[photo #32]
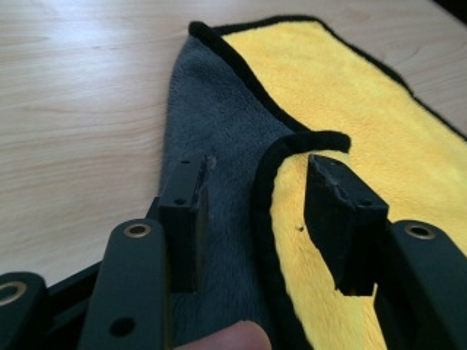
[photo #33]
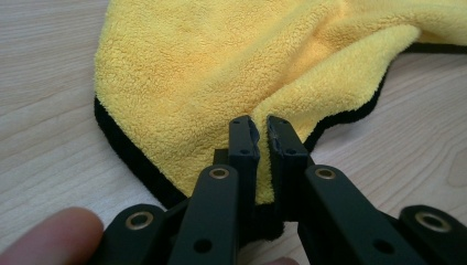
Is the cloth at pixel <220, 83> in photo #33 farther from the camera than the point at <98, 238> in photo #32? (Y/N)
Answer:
N
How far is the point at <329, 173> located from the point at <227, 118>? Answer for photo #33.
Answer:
~2in
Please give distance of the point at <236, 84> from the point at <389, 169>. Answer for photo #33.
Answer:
~4in
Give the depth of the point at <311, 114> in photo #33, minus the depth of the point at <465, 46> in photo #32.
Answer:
-11in
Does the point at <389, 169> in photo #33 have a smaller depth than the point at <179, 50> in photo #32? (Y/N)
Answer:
Y
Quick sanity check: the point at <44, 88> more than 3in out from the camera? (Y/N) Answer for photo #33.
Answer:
Y
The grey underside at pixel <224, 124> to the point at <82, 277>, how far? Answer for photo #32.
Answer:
~5in
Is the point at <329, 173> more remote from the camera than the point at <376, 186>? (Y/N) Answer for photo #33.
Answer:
N
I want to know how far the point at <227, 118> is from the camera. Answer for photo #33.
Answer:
~4in
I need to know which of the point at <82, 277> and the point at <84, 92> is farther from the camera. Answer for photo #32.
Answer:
the point at <84, 92>
